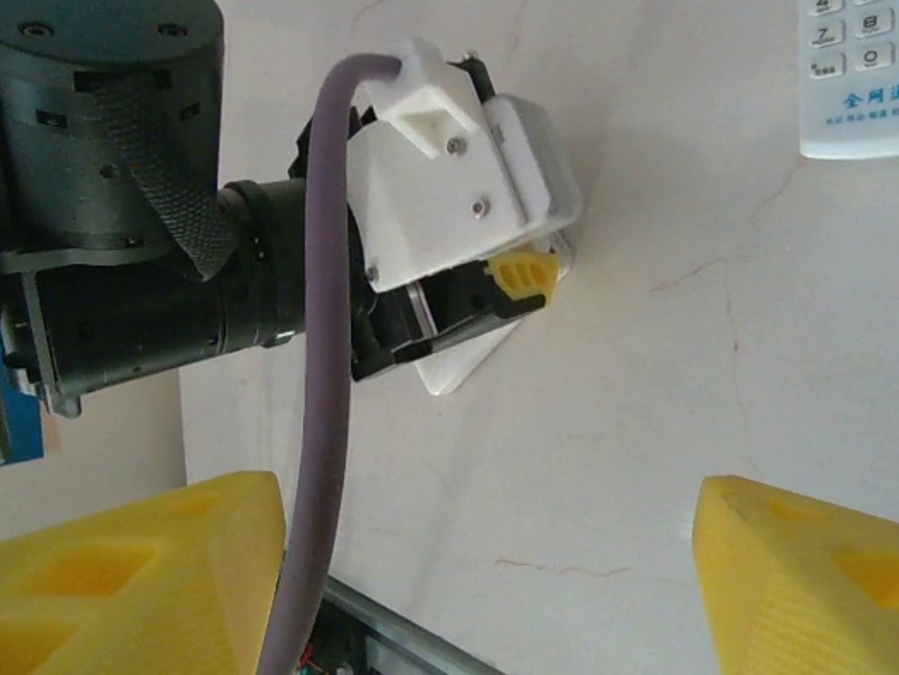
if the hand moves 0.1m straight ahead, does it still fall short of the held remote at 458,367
yes
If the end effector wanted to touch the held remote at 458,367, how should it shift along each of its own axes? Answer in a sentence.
Measured from the fingertips in gripper coordinates, the held remote at 458,367 lies 0.016m left, 0.154m down and 0.249m forward.
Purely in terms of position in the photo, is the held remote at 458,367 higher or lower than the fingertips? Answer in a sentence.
In the photo, the held remote at 458,367 appears higher than the fingertips.
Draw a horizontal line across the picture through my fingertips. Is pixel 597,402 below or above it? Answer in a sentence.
In the picture, pixel 597,402 is above the fingertips.
